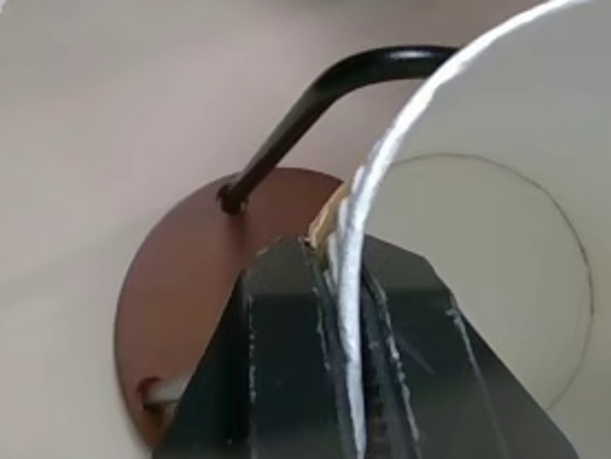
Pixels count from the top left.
1. Estimate depth: the point at column 228, row 369. I need it in inches. Roughly is fine.
3
2. Depth-wise, the point at column 603, row 241 or the point at column 56, row 290: which comes first?
point at column 603, row 241
3. What's the as-the-crow-flies distance from the point at column 228, row 369 to the point at column 598, row 292? I need it in inches. Roughly is fine.
4
4. how far between the point at column 104, row 272 and the point at column 603, row 241
I need it in inches. Roughly is fine.
6
5. Is the point at column 58, row 407 at less than 6.5 inches from the camera? Return a boolean.
false
6. What depth does the camera see the point at column 104, row 272 at? I need it in inches. Roughly is fine.
11
7. Is the point at column 76, row 204 more distant from the camera than 8.1 inches? Return a boolean.
true
